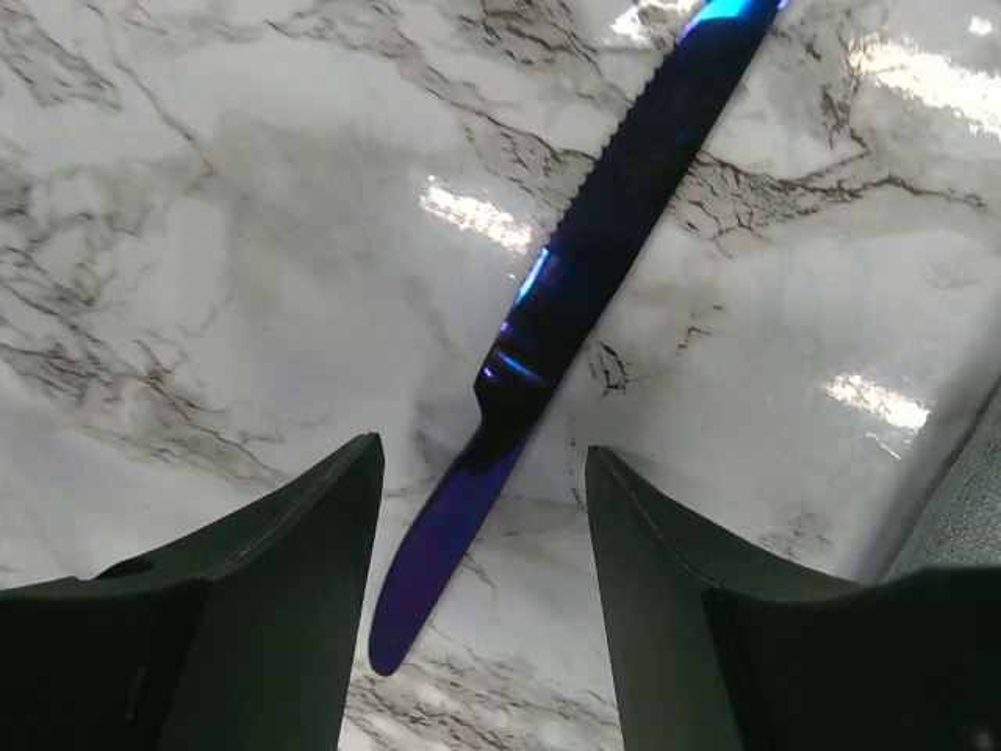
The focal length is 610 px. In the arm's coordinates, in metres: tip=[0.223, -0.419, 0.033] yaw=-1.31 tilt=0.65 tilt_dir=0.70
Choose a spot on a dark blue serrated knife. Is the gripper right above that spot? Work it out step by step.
Dark blue serrated knife: at (574, 277)
Going straight down, the gripper lands at: (496, 440)
Error right in the image ~ 0.020 m
Error up in the image ~ 0.043 m
Image right, in the arm's axes = (cos(yaw), sin(yaw)) = (cos(-1.31), sin(-1.31)) = (0.258, -0.966)
Image up, in the arm's axes = (-sin(yaw), cos(yaw)) = (0.966, 0.258)
Move = error right * image right + error up * image up = 0.020 * (0.258, -0.966) + 0.043 * (0.966, 0.258) = (0.047, -0.008) m
Target = tip + move = (0.223, -0.419) + (0.047, -0.008) = (0.270, -0.427) m
Distance to move = sqrt(0.047**2 + (-0.008)**2) = 0.048 m
Lined up (within 0.02 m)? 0.048 >= 0.02, so no
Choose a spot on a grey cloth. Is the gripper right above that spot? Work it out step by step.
Grey cloth: at (957, 531)
Going straight down, the gripper lands at: (496, 440)
Error right in the image ~ 0.102 m
Error up in the image ~ -0.003 m
Image right, in the arm's axes = (cos(yaw), sin(yaw)) = (cos(-1.31), sin(-1.31)) = (0.258, -0.966)
Image up, in the arm's axes = (-sin(yaw), cos(yaw)) = (0.966, 0.258)
Move = error right * image right + error up * image up = 0.102 * (0.258, -0.966) + (-0.003) * (0.966, 0.258) = (0.023, -0.099) m
Target = tip + move = (0.223, -0.419) + (0.023, -0.099) = (0.246, -0.518) m
Distance to move = sqrt(0.023**2 + (-0.099)**2) = 0.102 m
Lined up (within 0.02 m)? 0.102 >= 0.02, so no
